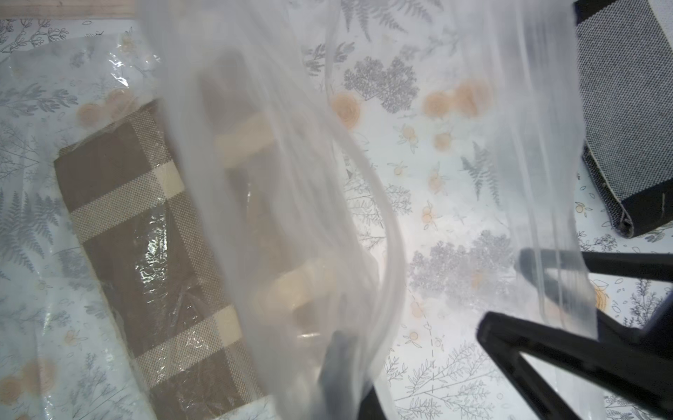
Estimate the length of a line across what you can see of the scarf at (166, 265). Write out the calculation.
Real span ~ 11.7 cm
Edge pixels: (103, 290), (209, 249)
Span in the image = sqrt((209 - 103)**2 + (290 - 249)**2) = 114 px
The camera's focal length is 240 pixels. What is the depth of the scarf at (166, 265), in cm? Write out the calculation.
Depth = focal length * real span / span in the image = 240 * 11.7 / 114 = 24.6 cm
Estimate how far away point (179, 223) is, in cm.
24.1
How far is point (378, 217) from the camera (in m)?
0.263
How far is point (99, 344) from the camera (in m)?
0.268
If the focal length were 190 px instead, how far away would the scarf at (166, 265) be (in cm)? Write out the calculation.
Depth = focal length * real span / span in the image = 190 * 11.7 / 114 = 19.5 cm
